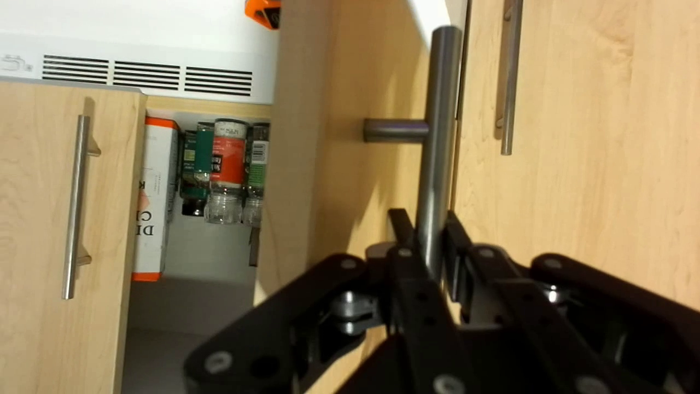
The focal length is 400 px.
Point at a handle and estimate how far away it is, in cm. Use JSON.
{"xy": [71, 261], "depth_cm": 45.1}
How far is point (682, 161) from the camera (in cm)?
46.5
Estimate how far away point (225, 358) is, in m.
0.084
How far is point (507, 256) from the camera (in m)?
0.127
